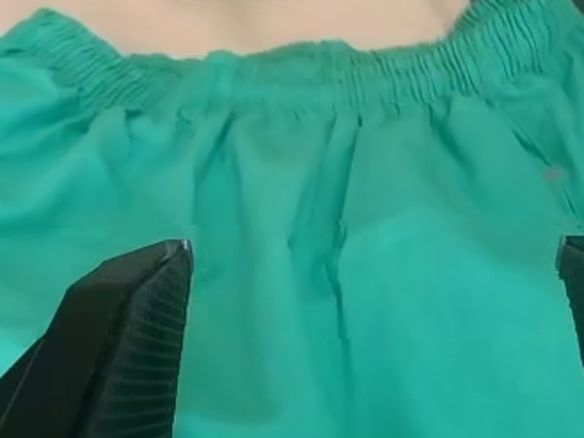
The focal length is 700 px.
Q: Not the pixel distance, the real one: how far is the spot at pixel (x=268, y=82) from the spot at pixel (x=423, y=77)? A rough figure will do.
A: 2 in
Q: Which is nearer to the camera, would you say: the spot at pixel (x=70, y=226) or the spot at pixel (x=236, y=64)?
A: the spot at pixel (x=70, y=226)
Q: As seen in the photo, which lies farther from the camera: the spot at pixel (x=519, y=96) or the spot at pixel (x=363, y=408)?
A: the spot at pixel (x=519, y=96)
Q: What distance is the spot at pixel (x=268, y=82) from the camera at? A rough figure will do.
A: 10 in
